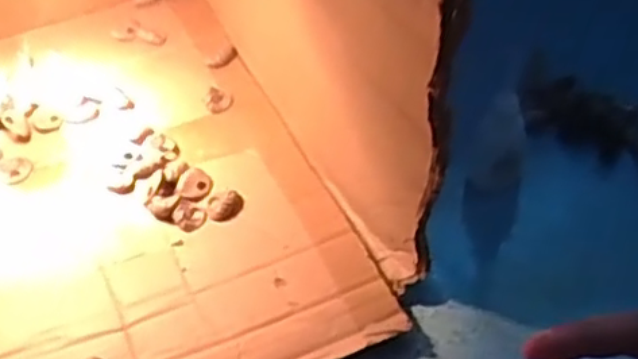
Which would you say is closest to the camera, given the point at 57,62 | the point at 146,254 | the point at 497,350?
the point at 497,350

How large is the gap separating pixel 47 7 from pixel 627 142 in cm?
42.7

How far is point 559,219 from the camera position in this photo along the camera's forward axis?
0.487 m

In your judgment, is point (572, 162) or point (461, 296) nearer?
point (461, 296)

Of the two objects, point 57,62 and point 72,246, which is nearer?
point 72,246

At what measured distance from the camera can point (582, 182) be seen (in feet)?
1.660

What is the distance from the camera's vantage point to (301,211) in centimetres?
48.5

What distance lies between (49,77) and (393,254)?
0.284 m

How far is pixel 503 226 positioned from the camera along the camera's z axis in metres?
0.486

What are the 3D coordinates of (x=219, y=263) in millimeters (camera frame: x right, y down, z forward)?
(-57, 48, 463)

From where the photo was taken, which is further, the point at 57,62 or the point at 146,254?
the point at 57,62

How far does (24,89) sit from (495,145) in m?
0.326

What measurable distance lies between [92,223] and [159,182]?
1.88 inches

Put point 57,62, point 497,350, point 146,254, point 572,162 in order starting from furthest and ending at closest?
1. point 57,62
2. point 572,162
3. point 146,254
4. point 497,350

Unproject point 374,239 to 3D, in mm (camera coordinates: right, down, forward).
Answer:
(31, 34, 467)

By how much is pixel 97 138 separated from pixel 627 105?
0.341m

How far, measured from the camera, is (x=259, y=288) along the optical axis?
45.0 centimetres

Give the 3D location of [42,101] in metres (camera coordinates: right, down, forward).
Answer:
(-0.194, -0.054, 0.563)

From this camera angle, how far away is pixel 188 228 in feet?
1.592

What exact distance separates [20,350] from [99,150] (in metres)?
0.148

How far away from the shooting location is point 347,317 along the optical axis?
437mm

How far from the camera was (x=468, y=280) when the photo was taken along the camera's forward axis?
0.464m

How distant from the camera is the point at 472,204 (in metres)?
0.504
